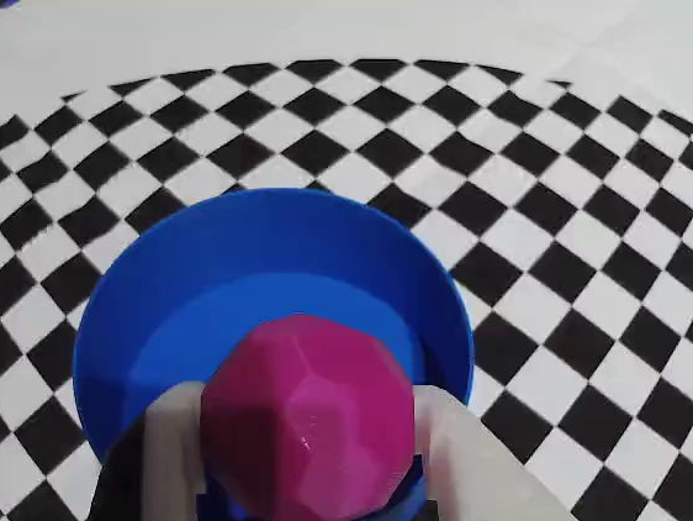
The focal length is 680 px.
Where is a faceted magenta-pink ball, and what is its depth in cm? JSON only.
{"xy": [307, 406], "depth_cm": 10.3}
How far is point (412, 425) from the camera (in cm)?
11.5
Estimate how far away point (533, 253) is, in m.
0.23
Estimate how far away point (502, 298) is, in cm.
21.9
